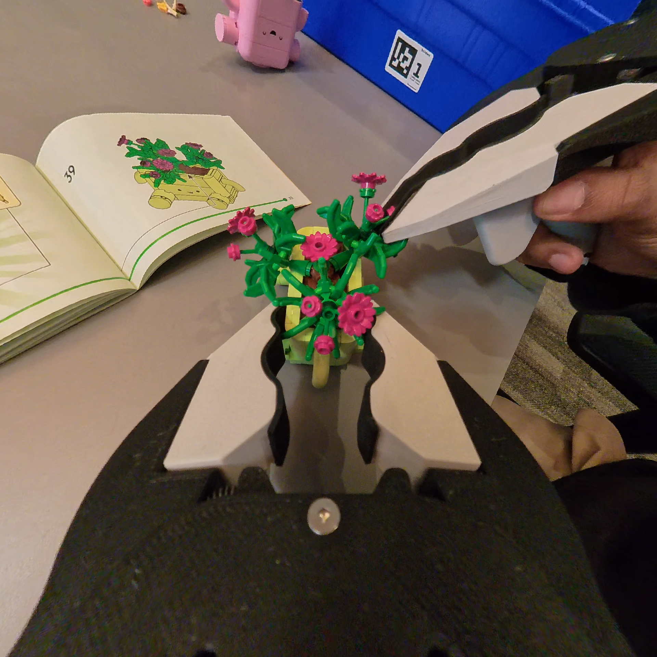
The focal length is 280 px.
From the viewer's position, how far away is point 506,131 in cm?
12.7

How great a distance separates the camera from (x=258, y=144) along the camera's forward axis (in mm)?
219

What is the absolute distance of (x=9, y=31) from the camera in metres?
0.20

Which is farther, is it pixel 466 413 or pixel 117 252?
pixel 117 252

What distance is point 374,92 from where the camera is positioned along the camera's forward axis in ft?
0.93

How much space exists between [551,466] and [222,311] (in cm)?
28.6

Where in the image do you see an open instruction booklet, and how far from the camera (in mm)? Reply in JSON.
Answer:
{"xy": [160, 199], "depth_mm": 155}

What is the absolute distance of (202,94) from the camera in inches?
8.81

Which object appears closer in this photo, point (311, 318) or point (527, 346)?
point (311, 318)

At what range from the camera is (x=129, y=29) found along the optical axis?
231 mm

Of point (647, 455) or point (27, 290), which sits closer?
point (27, 290)

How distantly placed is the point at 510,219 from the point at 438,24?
0.22 meters

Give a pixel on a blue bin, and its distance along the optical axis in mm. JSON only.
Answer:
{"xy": [462, 53], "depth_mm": 228}

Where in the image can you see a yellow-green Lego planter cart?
(300, 350)

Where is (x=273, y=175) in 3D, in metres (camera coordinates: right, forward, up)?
(-0.041, 0.207, 0.115)

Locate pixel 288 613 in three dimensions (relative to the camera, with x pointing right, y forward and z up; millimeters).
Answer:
(-6, 40, -41)

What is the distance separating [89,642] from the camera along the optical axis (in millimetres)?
37

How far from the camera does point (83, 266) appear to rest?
141mm

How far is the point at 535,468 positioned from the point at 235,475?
6.8 cm

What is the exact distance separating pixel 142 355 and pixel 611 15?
536 millimetres
